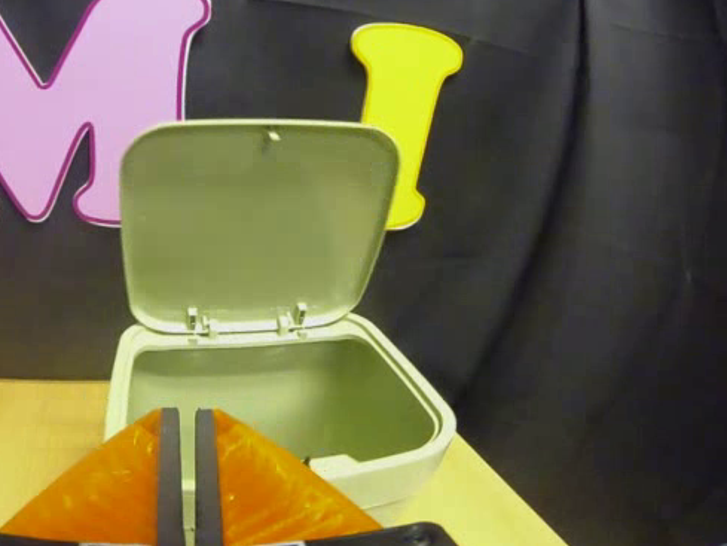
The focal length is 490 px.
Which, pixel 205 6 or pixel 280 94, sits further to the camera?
pixel 280 94

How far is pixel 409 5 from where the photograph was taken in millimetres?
506

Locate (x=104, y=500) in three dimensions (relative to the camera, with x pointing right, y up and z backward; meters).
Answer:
(-0.051, -0.061, -0.086)

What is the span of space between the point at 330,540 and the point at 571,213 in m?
0.831

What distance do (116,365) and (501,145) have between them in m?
0.621

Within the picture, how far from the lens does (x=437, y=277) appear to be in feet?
2.519

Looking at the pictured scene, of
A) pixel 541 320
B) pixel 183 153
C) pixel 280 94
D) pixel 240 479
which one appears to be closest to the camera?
pixel 240 479

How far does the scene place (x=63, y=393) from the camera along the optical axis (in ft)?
1.971

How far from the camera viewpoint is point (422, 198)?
66.6 centimetres

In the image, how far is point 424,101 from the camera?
580 millimetres

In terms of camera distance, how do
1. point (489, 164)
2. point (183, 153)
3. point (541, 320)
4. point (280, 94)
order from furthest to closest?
point (541, 320) → point (489, 164) → point (280, 94) → point (183, 153)

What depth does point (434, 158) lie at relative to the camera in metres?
0.640

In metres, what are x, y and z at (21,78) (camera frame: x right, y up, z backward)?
(-0.325, 0.220, -0.345)

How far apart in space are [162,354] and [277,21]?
1.322 feet

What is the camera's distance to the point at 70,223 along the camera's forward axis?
18.15 inches

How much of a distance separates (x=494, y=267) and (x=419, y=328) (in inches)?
6.80

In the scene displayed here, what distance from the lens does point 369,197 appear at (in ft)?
1.165

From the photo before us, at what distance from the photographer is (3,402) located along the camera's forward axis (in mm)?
538

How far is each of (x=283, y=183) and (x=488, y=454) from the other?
0.900 metres

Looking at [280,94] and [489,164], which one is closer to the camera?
[280,94]

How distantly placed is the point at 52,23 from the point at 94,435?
0.585 m

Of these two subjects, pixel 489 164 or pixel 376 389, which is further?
pixel 489 164

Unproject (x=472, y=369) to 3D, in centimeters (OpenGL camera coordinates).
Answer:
(23.6, -22.4, -96.3)
